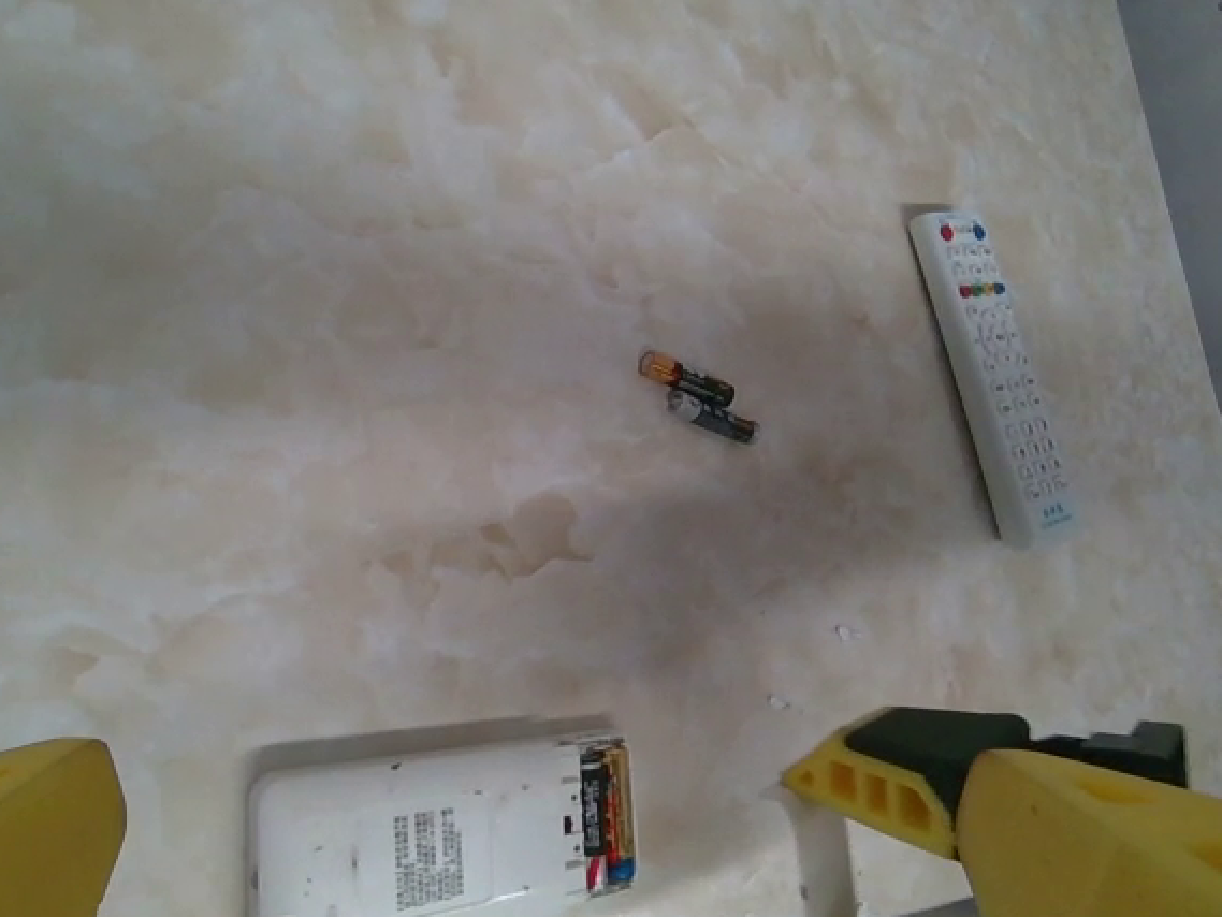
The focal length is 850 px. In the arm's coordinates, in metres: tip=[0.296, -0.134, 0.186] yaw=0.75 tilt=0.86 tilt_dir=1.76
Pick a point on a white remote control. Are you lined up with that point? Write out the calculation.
White remote control: pixel (999, 385)
Where the gripper would land if it went straight down: (217, 728)
Gap right in the picture ≈ 0.359 m
Gap up in the picture ≈ 0.161 m
Picture right, in the arm's axes = (cos(yaw), sin(yaw)) = (cos(0.75), sin(0.75)) = (0.732, 0.682)
Picture up, in the arm's axes = (-sin(yaw), cos(yaw)) = (-0.682, 0.732)
Move = gap right × picture right + gap up × picture up = 0.359 × (0.732, 0.682) + 0.161 × (-0.682, 0.732) = (0.153, 0.363) m
New position = tip + move = (0.296, -0.134) + (0.153, 0.363) = (0.449, 0.229) m
Length of the move = √(0.153² + 0.363²) = 0.394 m
Lined up (within 0.02 m)? 0.394 ≥ 0.02, so no
